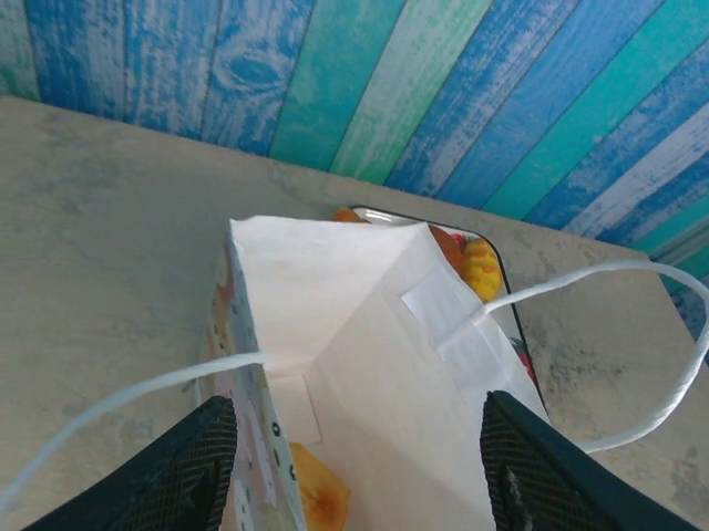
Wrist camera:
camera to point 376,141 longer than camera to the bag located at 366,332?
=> Yes.
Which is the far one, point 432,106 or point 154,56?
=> It's point 432,106.
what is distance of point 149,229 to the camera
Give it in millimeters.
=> The depth is 481 millimeters.
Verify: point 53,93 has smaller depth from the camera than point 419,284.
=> No.
